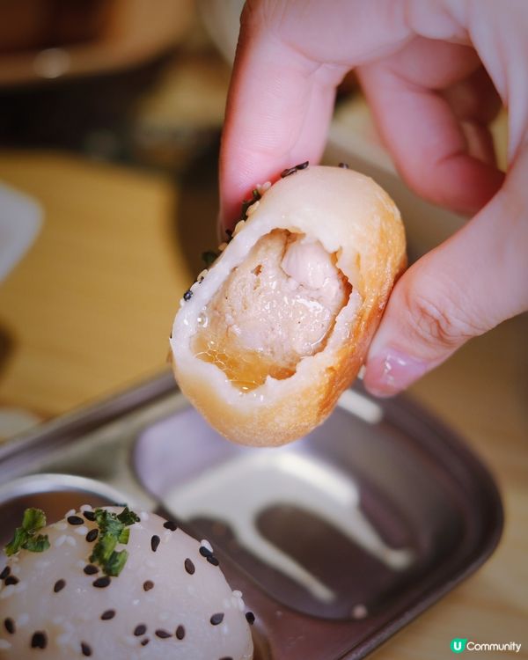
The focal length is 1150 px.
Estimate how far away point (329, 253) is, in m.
0.207
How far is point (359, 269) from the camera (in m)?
0.206
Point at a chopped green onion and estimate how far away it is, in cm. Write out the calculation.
Position in the image: (112, 539)
Edges: (106, 575), (125, 506)
Apparent size = sqrt((125 - 106)^2 + (575 - 506)^2) = 72 px
True size ≈ 1.3 cm
Distance from the camera = focal length * true size / apparent size = 1150 * 1.3 / 72 = 20.8 cm
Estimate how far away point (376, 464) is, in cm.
26.8
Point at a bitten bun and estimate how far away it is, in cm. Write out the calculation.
Position in the image: (289, 305)
Edges: (218, 429), (363, 176)
Apparent size = sqrt((363 - 218)^2 + (429 - 176)^2) = 292 px
True size ≈ 5.3 cm
Distance from the camera = focal length * true size / apparent size = 1150 * 5.3 / 292 = 20.9 cm
